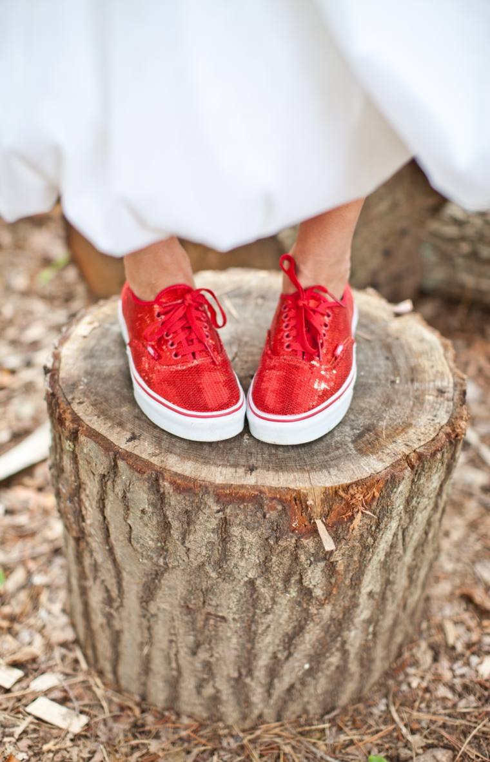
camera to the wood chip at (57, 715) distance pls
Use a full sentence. Along the camera's viewing axis, the wood chip at (57, 715) is 851 millimeters out.
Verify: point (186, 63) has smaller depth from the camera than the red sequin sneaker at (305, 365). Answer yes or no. Yes.
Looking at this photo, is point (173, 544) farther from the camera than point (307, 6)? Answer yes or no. Yes.
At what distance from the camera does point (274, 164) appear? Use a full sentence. The depth of point (274, 164) is 620 millimeters.
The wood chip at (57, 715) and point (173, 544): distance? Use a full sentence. distance from the wood chip at (57, 715) to point (173, 544) is roughly 256 millimeters
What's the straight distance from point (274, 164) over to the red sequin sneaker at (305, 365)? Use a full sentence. The segment joining point (274, 164) and the red sequin sneaker at (305, 365) has a length of 222 millimeters.
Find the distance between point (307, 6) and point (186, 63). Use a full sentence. Measured in 3D, the distance from point (307, 6) to point (186, 63) is 106 millimeters.
